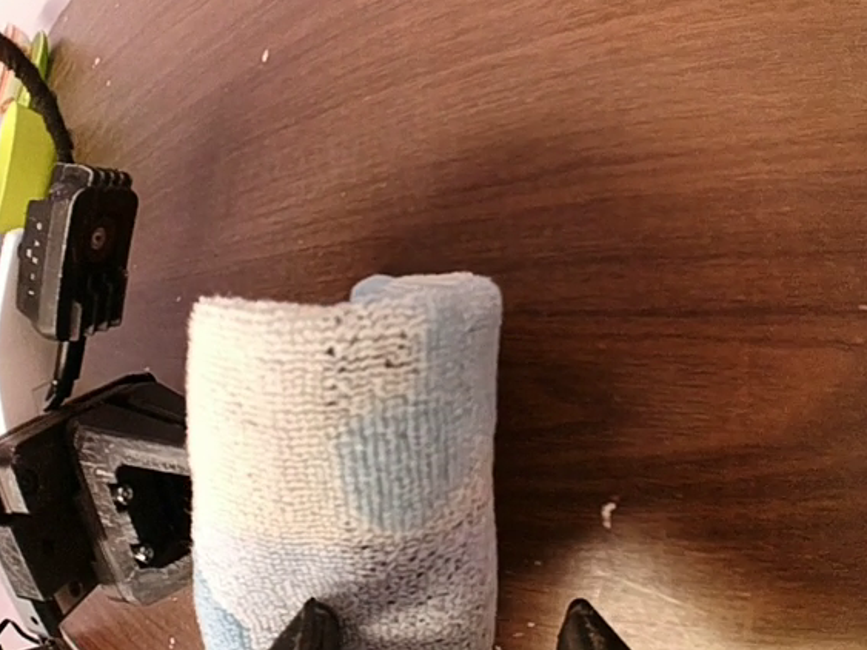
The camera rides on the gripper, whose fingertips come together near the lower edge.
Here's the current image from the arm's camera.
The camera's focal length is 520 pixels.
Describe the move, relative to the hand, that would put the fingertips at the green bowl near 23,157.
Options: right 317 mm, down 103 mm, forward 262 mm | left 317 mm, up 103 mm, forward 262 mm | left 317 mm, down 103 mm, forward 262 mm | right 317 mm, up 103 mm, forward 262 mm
left 317 mm, up 103 mm, forward 262 mm
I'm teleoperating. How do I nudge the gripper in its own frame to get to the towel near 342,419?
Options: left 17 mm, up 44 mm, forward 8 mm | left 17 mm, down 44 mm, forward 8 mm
left 17 mm, up 44 mm, forward 8 mm
